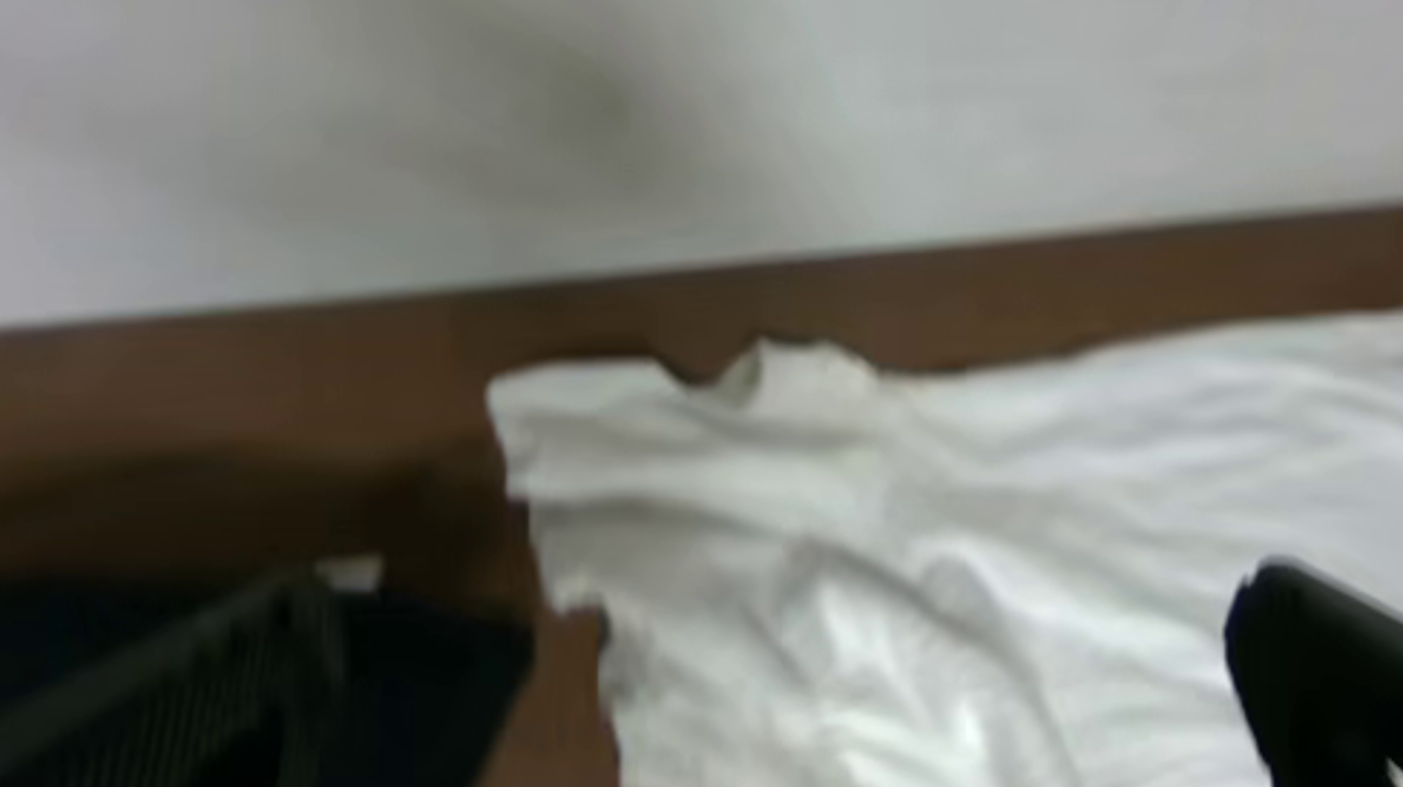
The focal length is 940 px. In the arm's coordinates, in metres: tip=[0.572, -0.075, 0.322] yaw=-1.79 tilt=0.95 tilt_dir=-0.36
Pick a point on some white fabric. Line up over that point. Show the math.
White fabric: at (912, 567)
Where the gripper would land: (628, 722)
Gap right in the picture ≈ 0.126 m
Gap up in the picture ≈ 0.068 m
Picture right, in the arm's axes = (cos(yaw), sin(yaw)) = (cos(-1.79), sin(-1.79)) = (-0.217, -0.976)
Picture up, in the arm's axes = (-sin(yaw), cos(yaw)) = (0.976, -0.217)
Move = gap right × picture right + gap up × picture up = 0.126 × (-0.217, -0.976) + 0.068 × (0.976, -0.217) = (0.039, -0.138) m
Target = tip + move = (0.572, -0.075) + (0.039, -0.138) = (0.611, -0.213) m
Distance to move = √(0.039² + (-0.138)²) = 0.143 m
Lined up to begin with (within 0.02 m)? 0.143 ≥ 0.02, so no
